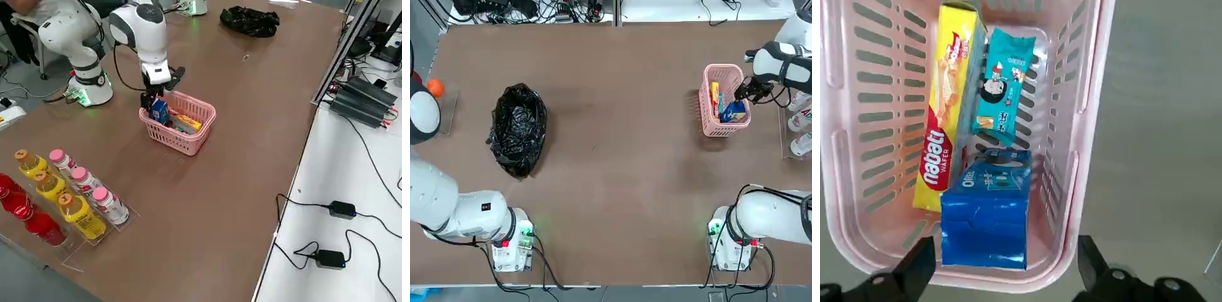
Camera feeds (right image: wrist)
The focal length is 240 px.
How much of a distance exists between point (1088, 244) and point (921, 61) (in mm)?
268

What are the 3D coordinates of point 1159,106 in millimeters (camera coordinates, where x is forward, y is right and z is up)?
(311, 178, 58)

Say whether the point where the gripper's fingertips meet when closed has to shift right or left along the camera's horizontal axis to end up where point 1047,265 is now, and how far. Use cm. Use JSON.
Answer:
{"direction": "right", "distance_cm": 2.9}

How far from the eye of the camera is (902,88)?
252 millimetres

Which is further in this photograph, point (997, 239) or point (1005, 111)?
point (1005, 111)

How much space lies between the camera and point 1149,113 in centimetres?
31.4

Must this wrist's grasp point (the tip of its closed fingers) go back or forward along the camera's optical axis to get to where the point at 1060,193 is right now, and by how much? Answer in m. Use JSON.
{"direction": "forward", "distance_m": 0.047}

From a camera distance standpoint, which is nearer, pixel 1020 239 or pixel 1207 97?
pixel 1020 239

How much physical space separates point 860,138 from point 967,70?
108mm

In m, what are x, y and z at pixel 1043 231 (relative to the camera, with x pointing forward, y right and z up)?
(0.236, 0.021, -0.078)

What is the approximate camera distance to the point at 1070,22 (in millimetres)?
215

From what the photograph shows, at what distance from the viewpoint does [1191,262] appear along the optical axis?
1.170 ft

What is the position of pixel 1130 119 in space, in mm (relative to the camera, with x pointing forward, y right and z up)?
(316, 141, 43)

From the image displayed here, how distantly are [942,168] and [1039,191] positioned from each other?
137 mm

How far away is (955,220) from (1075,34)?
0.556 ft

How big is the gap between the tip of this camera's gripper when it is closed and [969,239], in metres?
0.029

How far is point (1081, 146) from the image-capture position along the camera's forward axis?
176mm

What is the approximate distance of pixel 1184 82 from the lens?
30.3 centimetres

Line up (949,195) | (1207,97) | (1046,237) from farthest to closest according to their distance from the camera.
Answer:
1. (1207,97)
2. (1046,237)
3. (949,195)

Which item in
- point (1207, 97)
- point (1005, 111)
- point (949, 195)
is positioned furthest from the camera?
point (1207, 97)

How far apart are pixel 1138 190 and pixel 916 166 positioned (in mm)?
297

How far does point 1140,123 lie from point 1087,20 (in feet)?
0.634

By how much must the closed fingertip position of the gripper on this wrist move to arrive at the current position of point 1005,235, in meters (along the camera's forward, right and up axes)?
(0.007, -0.003, -0.001)

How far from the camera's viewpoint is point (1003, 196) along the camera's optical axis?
0.539ft

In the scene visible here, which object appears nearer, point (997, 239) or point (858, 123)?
point (997, 239)

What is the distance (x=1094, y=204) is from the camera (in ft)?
1.127

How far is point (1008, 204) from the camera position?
0.528ft
